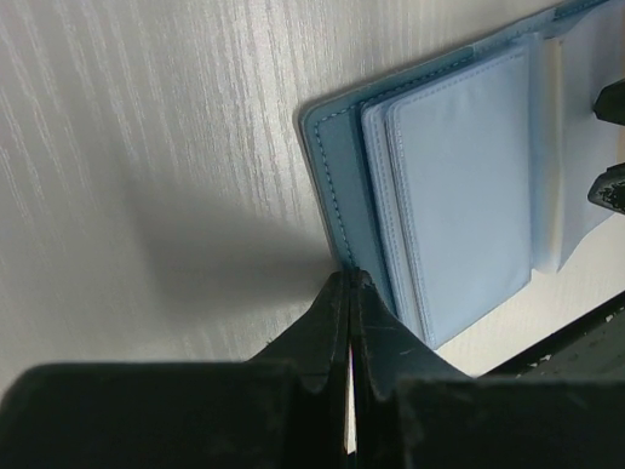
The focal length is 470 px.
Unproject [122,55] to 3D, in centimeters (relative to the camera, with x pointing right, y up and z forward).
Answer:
(-3.9, 3.7, 9.9)

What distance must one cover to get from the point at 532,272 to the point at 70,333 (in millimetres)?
179

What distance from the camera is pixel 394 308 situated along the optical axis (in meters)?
0.160

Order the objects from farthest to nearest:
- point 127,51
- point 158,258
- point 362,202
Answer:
point 362,202
point 158,258
point 127,51

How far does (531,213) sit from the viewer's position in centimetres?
17.6

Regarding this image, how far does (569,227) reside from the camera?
0.185 meters

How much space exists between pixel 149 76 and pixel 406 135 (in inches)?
2.69

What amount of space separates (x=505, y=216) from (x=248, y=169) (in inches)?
3.84

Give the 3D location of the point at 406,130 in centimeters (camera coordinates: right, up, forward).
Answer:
(2.7, 2.9, 13.1)

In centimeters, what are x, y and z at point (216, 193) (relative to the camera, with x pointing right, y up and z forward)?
(-2.4, 1.0, 12.0)

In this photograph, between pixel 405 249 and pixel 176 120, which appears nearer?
pixel 176 120

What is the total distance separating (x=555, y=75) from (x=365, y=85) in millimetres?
73

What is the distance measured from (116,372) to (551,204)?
17.6 cm

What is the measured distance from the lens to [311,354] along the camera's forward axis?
83mm

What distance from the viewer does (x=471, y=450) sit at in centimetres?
3.0

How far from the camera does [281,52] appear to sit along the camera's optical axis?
0.114 m

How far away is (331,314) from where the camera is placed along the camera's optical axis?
0.104 meters

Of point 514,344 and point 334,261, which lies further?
point 514,344

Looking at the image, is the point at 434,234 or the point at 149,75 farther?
the point at 434,234

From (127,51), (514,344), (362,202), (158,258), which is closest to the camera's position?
(127,51)

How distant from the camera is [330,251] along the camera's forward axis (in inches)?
5.66

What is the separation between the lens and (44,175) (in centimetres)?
10.1

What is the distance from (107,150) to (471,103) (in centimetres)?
10.2
